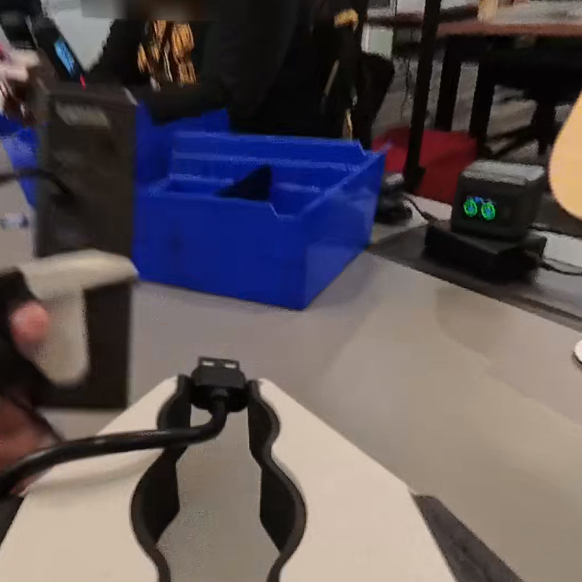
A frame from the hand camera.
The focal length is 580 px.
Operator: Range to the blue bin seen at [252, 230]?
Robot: 55.5 cm.
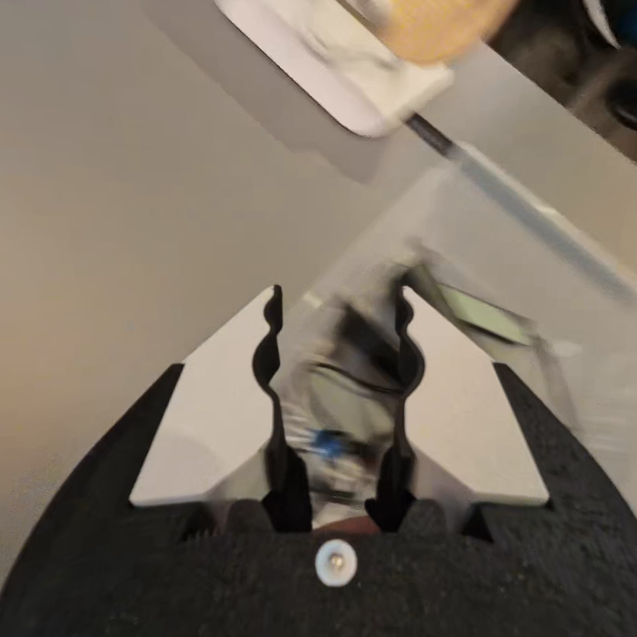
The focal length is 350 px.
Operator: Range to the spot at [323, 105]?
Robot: 36.3 cm.
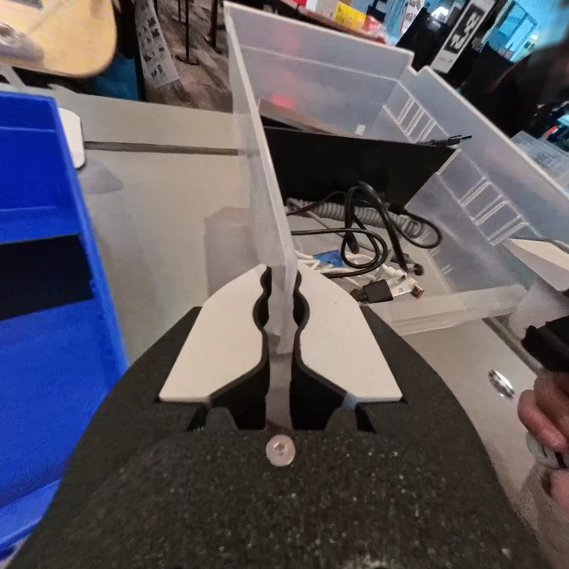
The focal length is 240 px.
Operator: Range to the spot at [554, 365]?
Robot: 14.0 cm.
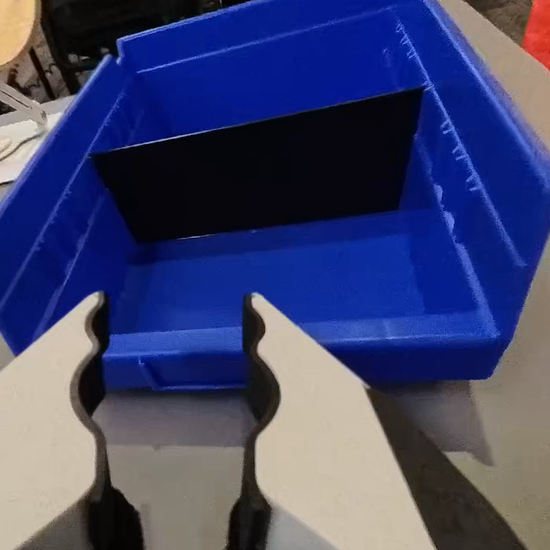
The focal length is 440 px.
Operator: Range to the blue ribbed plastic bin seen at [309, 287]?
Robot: 27.5 cm.
